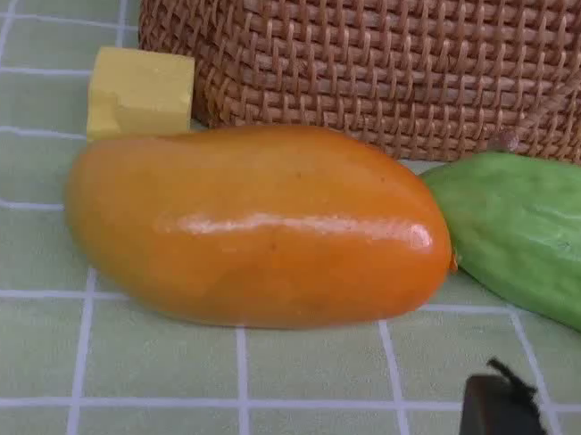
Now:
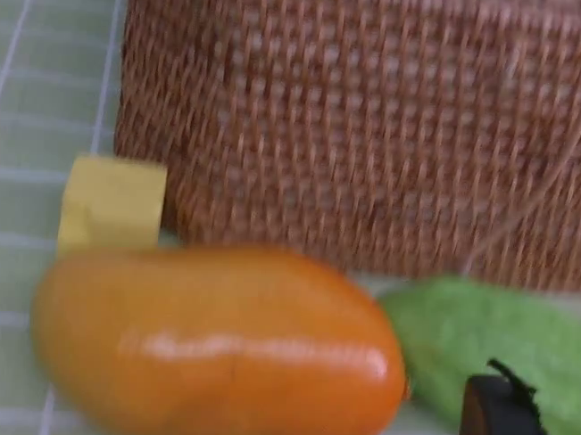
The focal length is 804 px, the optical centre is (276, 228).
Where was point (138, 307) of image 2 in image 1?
[173, 183]
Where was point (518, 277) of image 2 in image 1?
[566, 157]
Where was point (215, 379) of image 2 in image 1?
[255, 253]
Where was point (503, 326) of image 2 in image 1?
[554, 198]
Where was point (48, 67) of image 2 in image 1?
out of view
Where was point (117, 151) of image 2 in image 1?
[142, 45]
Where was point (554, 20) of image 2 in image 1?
out of view
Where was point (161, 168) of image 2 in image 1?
[189, 58]
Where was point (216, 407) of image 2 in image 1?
[257, 283]
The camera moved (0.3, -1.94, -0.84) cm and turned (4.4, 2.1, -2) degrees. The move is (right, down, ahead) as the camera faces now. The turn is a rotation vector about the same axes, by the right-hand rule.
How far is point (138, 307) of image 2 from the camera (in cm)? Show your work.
In image 1: (173, 183)
Lens distortion: small
With the camera's turn undone = (173, 183) rotated by (-4.4, -2.1, 2) degrees = (144, 241)
Disparity in y = 241 - 307 = -66 px
Pixels from centre = 241 - 228 = 13 px
Depth = (focal length * move down - pixels from centre * move ahead) / disparity = (804 * (-1.94) - 13 * (-0.84)) / (-66) = (-1559.76 - (-10.92)) / (-66) = -1548.84 / (-66) = 23.5 cm
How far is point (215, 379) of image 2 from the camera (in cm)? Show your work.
In image 1: (255, 253)
Lens distortion: small
With the camera's turn undone = (255, 253) rotated by (-4.4, -2.1, 2) degrees = (223, 314)
Disparity in y = 314 - 379 = -65 px
Pixels from centre = 314 - 228 = 86 px
Depth = (focal length * move down - pixels from centre * move ahead) / disparity = (804 * (-1.94) - 86 * (-0.84)) / (-65) = (-1559.76 - (-72.24)) / (-65) = -1487.52 / (-65) = 22.9 cm
